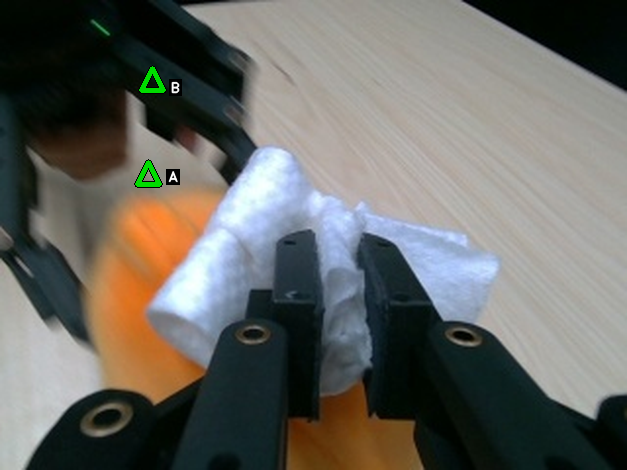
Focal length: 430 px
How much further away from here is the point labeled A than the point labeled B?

15.1 cm

